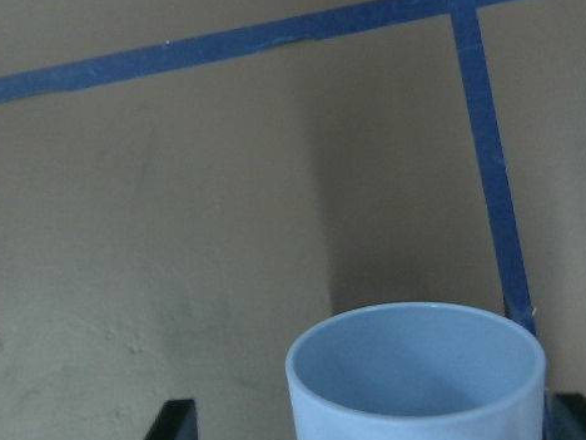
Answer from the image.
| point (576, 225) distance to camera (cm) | 21.5 |
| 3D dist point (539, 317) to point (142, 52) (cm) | 17.7 |
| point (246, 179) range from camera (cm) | 21.3 |
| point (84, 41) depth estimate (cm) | 20.7 |
